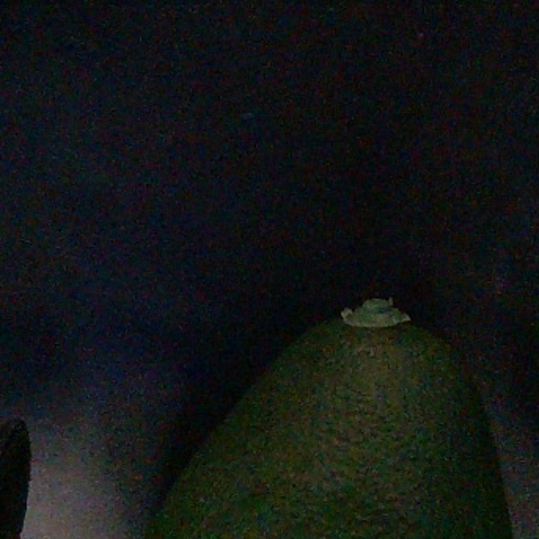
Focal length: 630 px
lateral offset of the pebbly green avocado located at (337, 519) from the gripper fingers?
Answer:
0.4 cm right
